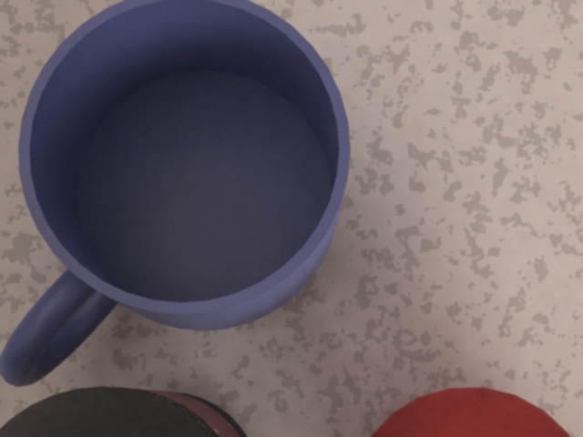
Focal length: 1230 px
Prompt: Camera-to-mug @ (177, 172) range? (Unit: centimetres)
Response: 40.1

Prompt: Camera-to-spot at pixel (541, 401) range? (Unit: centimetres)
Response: 39.4

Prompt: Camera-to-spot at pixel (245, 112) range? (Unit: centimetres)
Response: 40.4

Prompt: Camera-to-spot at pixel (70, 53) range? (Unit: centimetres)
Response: 33.4

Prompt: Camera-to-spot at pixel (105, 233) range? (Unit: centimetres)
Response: 39.8

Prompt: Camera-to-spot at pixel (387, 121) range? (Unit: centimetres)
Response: 40.8

